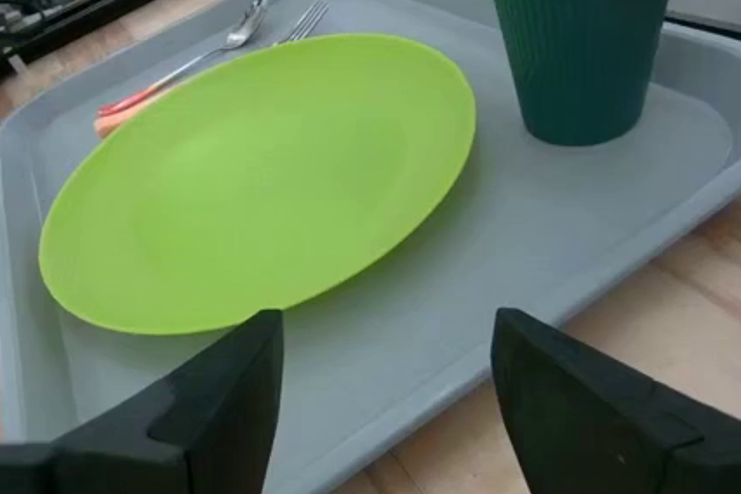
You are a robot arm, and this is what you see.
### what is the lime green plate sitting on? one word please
tray

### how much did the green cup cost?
i can't tell the price from a photo.

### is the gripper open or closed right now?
it's open

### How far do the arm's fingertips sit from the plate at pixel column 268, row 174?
About 9.4 in from the plate at pixel column 268, row 174.

